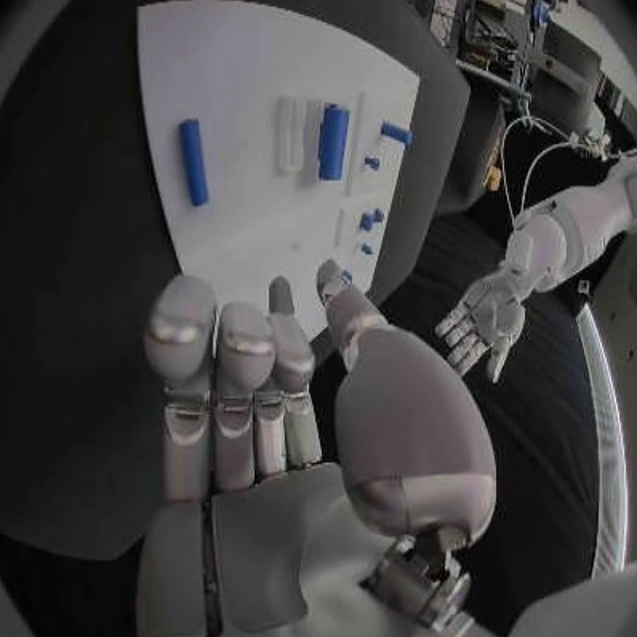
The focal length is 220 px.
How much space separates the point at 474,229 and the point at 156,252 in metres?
3.149

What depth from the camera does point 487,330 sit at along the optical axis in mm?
282

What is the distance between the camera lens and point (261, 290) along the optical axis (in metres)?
0.254

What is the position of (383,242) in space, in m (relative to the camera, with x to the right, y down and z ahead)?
(0.146, -0.139, 0.464)

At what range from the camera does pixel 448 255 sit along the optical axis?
5.680 ft

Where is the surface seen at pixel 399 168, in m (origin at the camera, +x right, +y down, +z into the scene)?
(0.148, -0.225, 0.351)

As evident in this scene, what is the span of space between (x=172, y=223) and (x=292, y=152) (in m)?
0.122

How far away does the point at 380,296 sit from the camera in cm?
65.5

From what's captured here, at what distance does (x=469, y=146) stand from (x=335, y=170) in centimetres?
145.7

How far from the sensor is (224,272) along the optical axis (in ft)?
0.666

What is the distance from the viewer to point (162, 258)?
15.0 cm

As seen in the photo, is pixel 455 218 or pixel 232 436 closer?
pixel 232 436

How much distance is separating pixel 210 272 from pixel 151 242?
0.063 m

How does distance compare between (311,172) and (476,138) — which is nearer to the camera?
(311,172)

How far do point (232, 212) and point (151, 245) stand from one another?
75mm

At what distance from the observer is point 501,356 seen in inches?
9.52

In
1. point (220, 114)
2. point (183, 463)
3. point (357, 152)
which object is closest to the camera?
point (183, 463)

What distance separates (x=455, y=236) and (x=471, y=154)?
110.0 centimetres

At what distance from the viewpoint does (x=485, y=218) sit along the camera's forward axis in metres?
2.364

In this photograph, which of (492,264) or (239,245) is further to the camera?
(492,264)

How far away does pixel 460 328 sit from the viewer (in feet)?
1.029

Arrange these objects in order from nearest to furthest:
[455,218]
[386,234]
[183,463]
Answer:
[183,463] < [386,234] < [455,218]

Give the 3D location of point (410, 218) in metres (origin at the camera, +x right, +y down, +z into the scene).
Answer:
(0.247, -0.220, 0.531)
